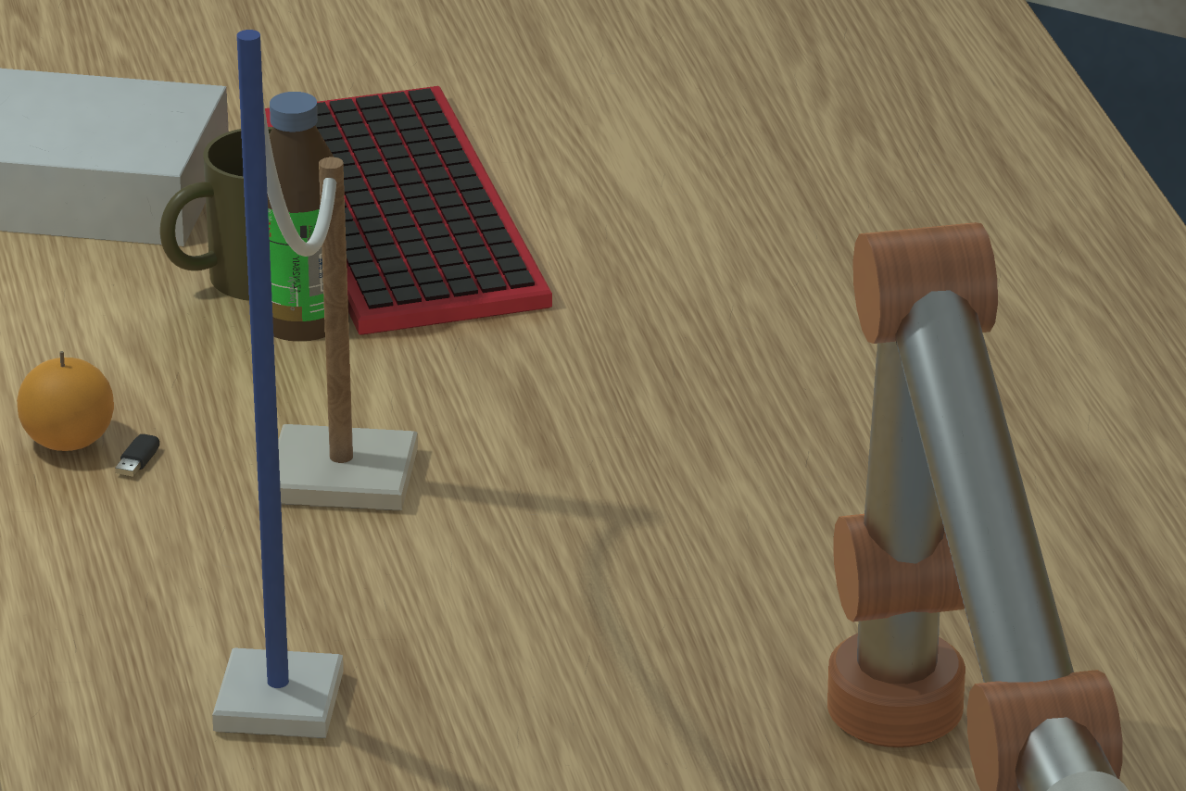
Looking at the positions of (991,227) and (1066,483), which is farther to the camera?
(991,227)

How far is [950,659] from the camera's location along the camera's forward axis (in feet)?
8.21

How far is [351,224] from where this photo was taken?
9.722ft

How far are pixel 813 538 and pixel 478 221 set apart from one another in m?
0.41

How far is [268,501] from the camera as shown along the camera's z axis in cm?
244.7

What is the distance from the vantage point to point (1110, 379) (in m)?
2.83

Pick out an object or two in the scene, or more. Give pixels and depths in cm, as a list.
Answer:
- keyboard (422, 217): 297.2 cm

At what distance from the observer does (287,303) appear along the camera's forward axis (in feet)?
9.36

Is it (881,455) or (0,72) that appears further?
(0,72)

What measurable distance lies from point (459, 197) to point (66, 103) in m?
0.28

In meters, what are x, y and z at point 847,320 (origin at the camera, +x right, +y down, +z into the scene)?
(0.166, -0.049, 2.889)

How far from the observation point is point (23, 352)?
9.369ft

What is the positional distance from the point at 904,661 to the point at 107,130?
79.6 centimetres

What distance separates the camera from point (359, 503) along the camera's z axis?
2.69m

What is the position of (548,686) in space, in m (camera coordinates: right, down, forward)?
(-0.025, 0.167, 2.540)

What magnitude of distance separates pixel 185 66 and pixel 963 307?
102.0 cm

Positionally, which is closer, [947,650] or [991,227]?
[947,650]

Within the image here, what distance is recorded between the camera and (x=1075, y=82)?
317.3cm
